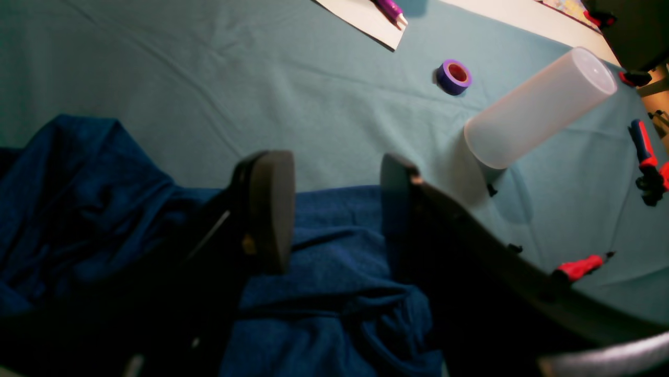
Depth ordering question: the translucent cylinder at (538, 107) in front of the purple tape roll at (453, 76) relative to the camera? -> yes
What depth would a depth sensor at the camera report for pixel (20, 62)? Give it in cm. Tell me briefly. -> Pixel (20, 62) lies at roughly 23.2 cm from the camera.
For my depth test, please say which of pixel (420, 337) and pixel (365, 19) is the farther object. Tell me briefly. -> Of pixel (420, 337) and pixel (365, 19), the camera is farther from pixel (365, 19).
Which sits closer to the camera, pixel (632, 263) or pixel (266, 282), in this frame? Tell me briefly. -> Of pixel (632, 263) and pixel (266, 282), the one in front from the camera's view is pixel (266, 282).
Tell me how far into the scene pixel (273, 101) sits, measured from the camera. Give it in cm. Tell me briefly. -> Looking through the camera, pixel (273, 101) is about 30.0 cm away.
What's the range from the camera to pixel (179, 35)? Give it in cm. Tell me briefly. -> From the lens, pixel (179, 35) is about 29.5 cm away.
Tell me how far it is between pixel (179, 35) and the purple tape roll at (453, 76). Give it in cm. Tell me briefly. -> The 3D distance between pixel (179, 35) and the purple tape roll at (453, 76) comes to 35.7 cm.
